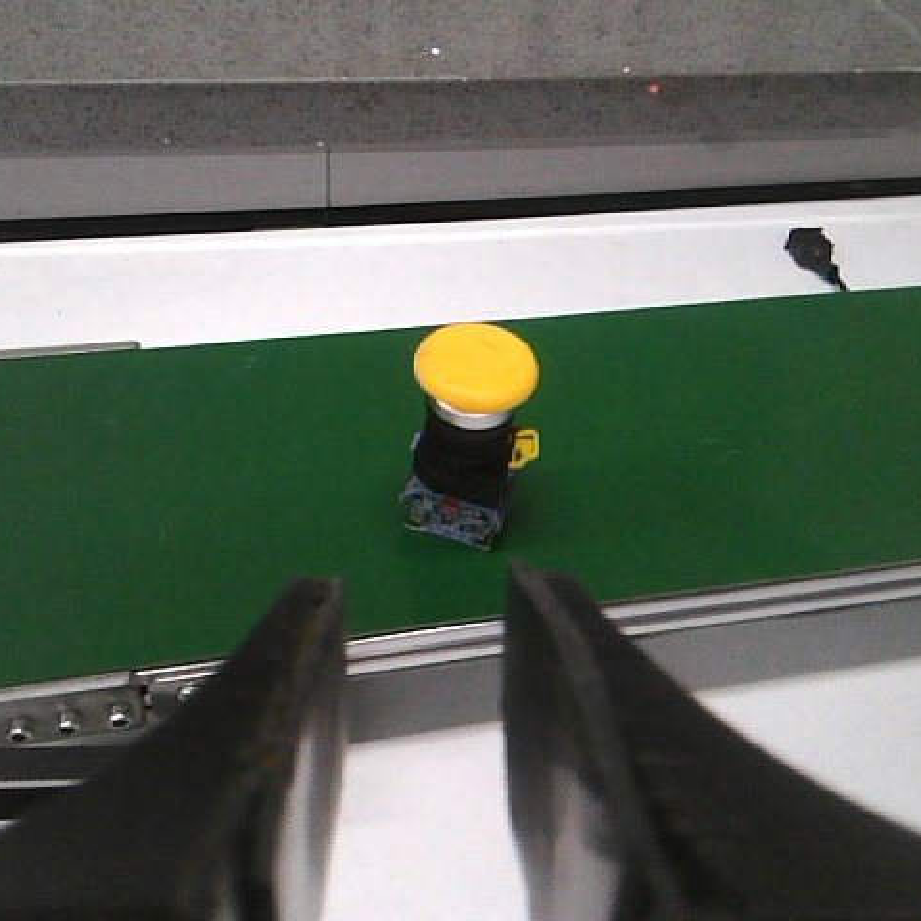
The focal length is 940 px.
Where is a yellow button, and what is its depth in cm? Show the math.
Position in the image: (478, 369)
Opposite edges: (415, 368), (538, 368)
Span in pixels = 538 − 415 = 123 px
True span ≈ 3.8 cm
Distance = focal length × true span / span in pixels = 940 × 3.8 / 123 = 29.0 cm
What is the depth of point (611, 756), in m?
0.076
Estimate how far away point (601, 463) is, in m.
0.363
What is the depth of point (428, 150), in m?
0.563
